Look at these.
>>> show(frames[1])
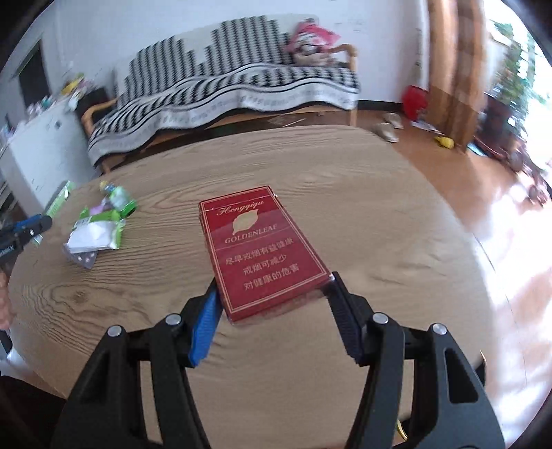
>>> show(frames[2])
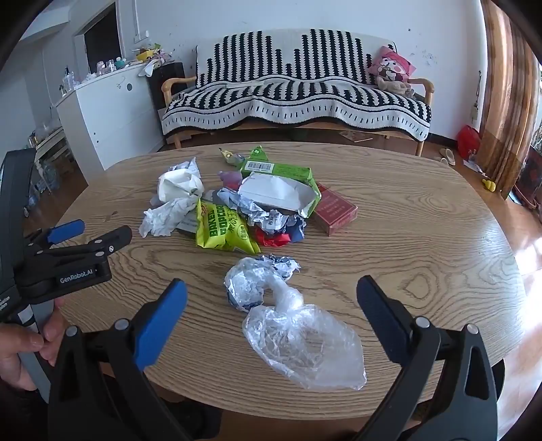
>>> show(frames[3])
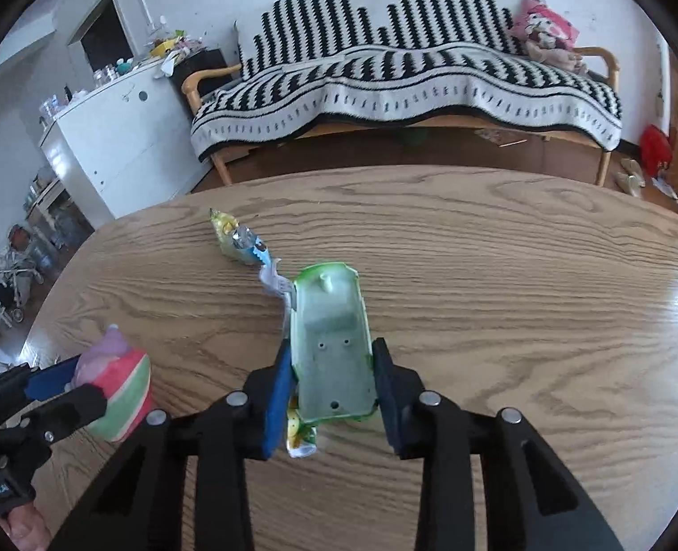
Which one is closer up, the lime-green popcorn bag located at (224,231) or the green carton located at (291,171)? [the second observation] That's the lime-green popcorn bag.
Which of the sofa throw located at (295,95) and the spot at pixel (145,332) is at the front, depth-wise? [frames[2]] That would be the spot at pixel (145,332).
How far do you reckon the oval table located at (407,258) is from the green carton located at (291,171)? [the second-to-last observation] They're about 20.6 cm apart.
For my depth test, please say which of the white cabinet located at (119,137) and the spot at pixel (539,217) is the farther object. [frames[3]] I'd go with the white cabinet located at (119,137).
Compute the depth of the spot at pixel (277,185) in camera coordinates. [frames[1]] It's 30.6 cm away.
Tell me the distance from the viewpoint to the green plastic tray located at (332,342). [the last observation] About 12.0 cm.
